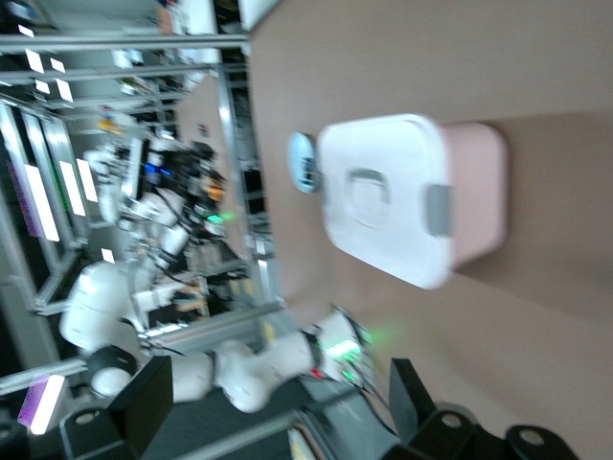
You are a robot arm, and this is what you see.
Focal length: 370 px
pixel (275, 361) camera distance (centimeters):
110.9
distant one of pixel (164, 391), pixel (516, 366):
pixel (516, 366)
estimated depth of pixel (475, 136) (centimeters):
49.4
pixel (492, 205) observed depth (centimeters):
52.3
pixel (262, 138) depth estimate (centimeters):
153.4
